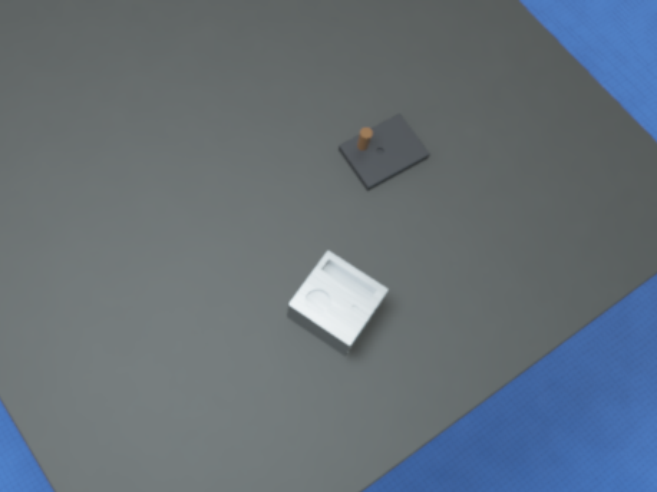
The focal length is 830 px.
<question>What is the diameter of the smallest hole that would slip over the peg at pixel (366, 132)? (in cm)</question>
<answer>1.5 centimeters</answer>
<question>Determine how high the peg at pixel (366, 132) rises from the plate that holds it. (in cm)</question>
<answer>3.2 centimeters</answer>
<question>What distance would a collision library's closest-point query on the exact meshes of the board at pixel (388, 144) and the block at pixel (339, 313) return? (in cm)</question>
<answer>11.3 centimeters</answer>
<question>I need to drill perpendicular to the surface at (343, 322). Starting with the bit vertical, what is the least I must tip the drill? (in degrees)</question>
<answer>0 degrees</answer>
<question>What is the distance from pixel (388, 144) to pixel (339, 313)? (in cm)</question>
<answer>24.7 centimeters</answer>
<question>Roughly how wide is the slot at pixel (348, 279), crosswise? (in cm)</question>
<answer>1.6 centimeters</answer>
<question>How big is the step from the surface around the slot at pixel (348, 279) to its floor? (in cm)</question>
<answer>1.7 centimeters</answer>
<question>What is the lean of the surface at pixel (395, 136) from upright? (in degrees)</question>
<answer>90 degrees</answer>
